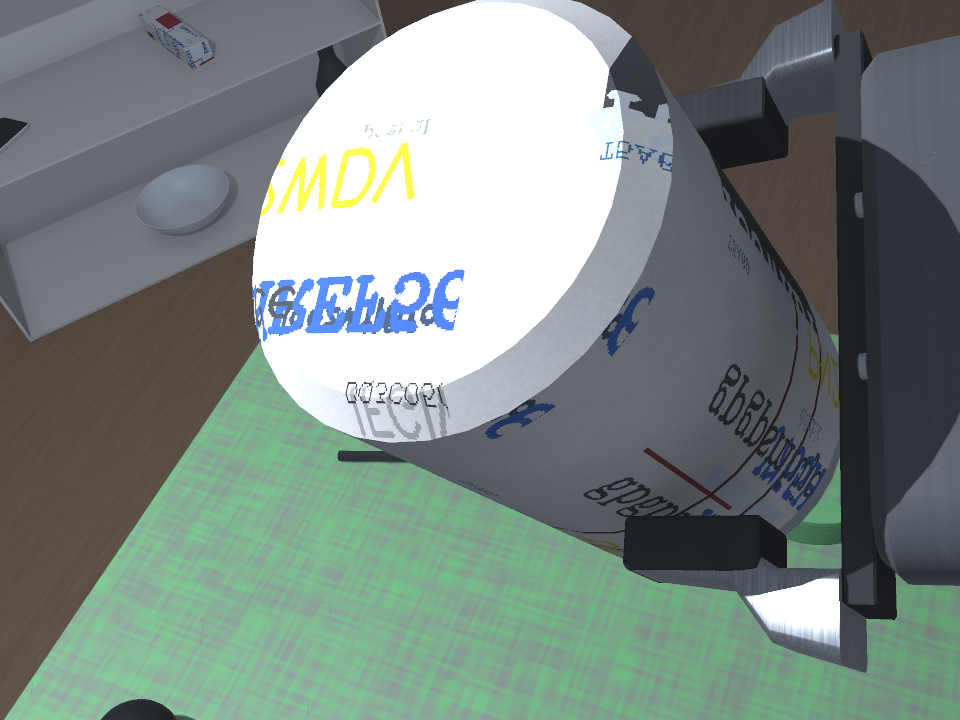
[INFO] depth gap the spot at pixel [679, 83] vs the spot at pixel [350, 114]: 1915 millimetres
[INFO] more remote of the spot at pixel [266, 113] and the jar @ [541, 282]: the spot at pixel [266, 113]
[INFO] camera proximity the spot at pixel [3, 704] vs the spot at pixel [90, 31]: the spot at pixel [3, 704]
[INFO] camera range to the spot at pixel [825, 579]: 185 millimetres
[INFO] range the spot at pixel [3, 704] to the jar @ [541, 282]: 1526 millimetres
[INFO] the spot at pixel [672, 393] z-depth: 184 millimetres
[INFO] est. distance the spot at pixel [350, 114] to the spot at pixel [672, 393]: 81 millimetres
